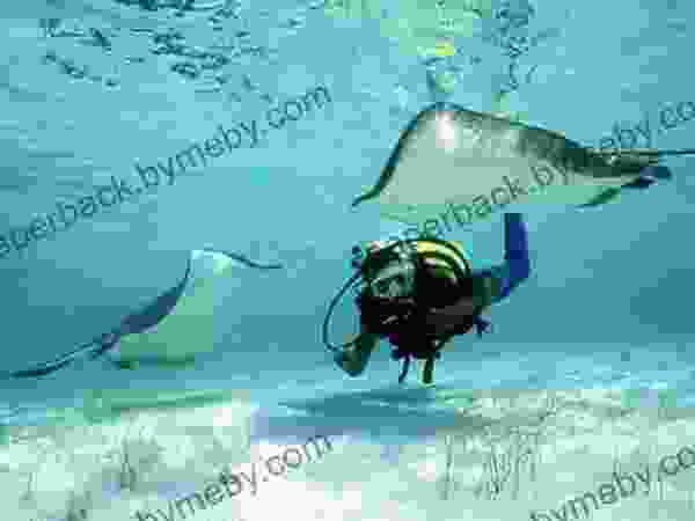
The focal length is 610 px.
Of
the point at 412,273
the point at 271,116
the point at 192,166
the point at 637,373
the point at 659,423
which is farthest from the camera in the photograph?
the point at 192,166

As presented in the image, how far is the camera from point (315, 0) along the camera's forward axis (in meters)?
13.6

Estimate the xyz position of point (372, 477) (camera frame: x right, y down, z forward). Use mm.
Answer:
(250, 2183, 6123)

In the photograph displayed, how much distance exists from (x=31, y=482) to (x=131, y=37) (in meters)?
11.4

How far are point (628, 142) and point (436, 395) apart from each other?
18.8m

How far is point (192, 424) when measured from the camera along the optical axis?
27.9 feet

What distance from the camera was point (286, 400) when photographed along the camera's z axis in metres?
12.8

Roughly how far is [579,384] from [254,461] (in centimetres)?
781

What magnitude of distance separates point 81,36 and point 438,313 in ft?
47.2

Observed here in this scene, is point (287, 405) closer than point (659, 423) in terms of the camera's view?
No

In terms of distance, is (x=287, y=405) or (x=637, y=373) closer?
(x=287, y=405)

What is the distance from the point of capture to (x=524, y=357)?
85.3ft

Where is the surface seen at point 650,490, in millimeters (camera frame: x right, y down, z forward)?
(2586, 1963, 5219)

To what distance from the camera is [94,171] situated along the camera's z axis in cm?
2645

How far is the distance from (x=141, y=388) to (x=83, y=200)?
487 inches

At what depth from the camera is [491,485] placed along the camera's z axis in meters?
5.72

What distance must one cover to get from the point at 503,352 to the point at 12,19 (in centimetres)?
2945

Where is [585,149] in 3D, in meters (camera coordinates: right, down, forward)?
(1.86, -0.87, 4.78)

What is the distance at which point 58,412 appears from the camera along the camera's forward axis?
14.5 metres

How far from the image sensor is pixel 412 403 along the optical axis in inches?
404

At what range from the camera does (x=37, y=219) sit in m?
34.1

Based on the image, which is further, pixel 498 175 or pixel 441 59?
pixel 441 59

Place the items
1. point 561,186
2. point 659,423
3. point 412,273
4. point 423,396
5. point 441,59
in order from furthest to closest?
point 441,59, point 423,396, point 659,423, point 561,186, point 412,273
